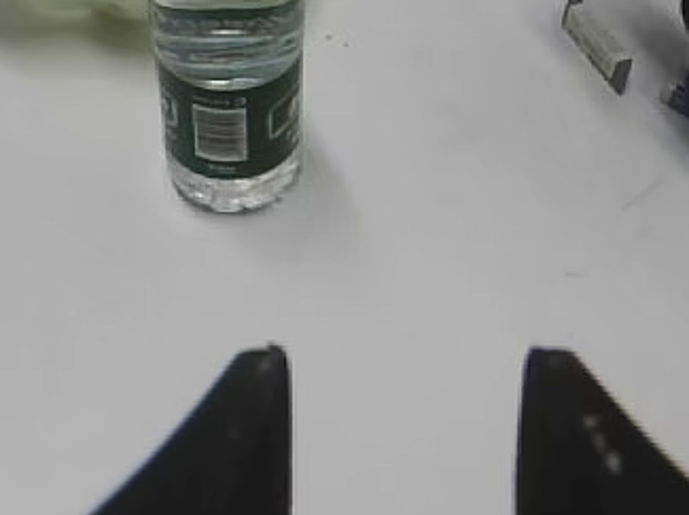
From the viewpoint of this photo, the bottle at (227, 24) is 37.5cm away.
Relative to the gripper, the bottle at (227, 24) is on the left.
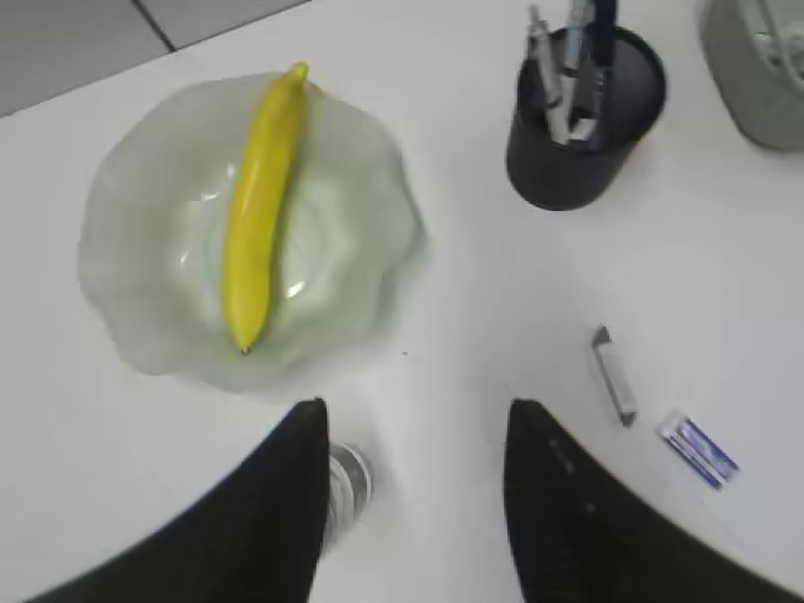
From the viewpoint of this photo, the eraser at (697, 449) is 38.9cm away.
Relative to the gripper, the eraser at (697, 449) is on the right.
